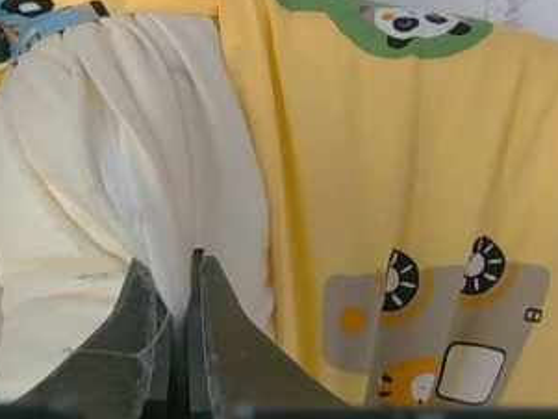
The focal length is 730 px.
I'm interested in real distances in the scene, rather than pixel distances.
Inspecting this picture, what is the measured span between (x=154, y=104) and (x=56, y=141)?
0.025 meters

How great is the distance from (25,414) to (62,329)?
126mm

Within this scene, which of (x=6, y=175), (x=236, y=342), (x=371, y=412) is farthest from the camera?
(x=6, y=175)

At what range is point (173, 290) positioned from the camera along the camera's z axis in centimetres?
12.0

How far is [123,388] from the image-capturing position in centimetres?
8.0

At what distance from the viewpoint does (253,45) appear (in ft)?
0.699

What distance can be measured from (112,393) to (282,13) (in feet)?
0.558

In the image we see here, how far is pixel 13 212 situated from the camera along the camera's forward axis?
0.550ft

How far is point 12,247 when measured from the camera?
0.167 m

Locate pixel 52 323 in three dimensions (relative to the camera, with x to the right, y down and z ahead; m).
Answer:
(-0.050, 0.025, 0.156)

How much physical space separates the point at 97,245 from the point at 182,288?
40mm

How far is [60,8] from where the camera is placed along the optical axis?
0.217 metres

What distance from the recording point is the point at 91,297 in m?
0.152

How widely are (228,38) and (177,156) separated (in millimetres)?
62

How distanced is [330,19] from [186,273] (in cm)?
13.1

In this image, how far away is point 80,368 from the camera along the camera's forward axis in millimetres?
87

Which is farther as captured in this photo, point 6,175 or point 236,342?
point 6,175

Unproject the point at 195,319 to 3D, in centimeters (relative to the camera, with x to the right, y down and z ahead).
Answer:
(-1.2, 1.6, 10.6)

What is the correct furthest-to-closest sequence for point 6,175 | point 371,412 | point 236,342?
point 6,175, point 236,342, point 371,412

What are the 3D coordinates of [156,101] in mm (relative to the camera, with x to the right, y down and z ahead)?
(-29, -26, 171)

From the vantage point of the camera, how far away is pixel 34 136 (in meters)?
0.169

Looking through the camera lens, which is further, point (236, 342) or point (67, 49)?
point (67, 49)
